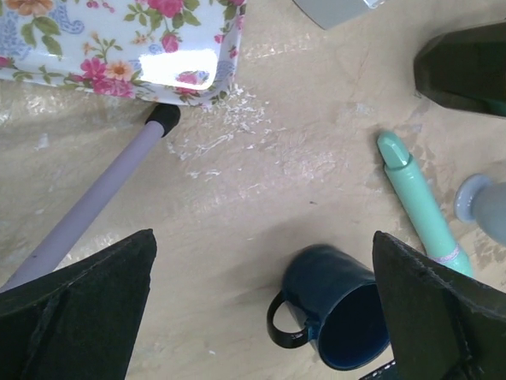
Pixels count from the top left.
how far ahead along the gripper direction is the blue-grey mug
Measure in inches. Use a full sentence. -> The remaining forward travel before the fingers are even with the blue-grey mug is 2.2 in.
Distance from the end of the fingers to the floral tray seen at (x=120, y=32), please. Measure in inches. Use a full sentence. -> The floral tray lies roughly 7.7 in from the fingertips.
Right or left: which way to slide the gripper toward the blue-grey mug? Use a full sentence. -> The lateral correction needed for the blue-grey mug is to the right.
